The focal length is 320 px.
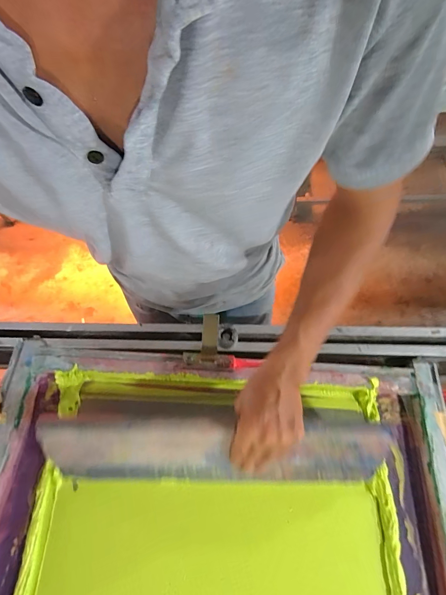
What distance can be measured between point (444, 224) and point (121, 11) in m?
1.709

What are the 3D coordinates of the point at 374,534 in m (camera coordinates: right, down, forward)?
(0.212, 0.331, 0.453)

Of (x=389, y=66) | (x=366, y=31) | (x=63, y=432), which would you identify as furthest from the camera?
(x=63, y=432)

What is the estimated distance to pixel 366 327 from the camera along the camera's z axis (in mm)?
580

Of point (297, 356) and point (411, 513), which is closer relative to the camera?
point (297, 356)

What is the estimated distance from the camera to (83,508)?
1.522 feet

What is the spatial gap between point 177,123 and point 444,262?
1.564m

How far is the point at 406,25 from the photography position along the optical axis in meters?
0.198

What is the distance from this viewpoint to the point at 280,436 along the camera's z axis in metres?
0.382

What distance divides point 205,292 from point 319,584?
1.425 ft

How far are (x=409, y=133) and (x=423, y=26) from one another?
3.37 inches

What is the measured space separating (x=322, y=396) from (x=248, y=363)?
0.448ft

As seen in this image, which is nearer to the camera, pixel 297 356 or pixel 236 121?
pixel 236 121

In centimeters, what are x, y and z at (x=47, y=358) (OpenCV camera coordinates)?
(-28.5, 9.8, 52.6)

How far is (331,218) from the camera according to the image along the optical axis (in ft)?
1.281

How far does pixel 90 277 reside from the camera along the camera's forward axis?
151.5cm

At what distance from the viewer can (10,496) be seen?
463 millimetres

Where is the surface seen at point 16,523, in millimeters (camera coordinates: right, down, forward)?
(-295, 323, 462)

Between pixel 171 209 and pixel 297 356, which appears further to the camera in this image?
pixel 297 356

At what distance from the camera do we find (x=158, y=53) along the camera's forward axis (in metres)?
0.163

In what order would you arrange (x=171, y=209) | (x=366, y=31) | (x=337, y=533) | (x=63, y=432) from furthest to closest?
(x=337, y=533)
(x=63, y=432)
(x=171, y=209)
(x=366, y=31)

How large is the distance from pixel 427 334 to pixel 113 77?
0.589 m

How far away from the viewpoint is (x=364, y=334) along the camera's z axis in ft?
1.908
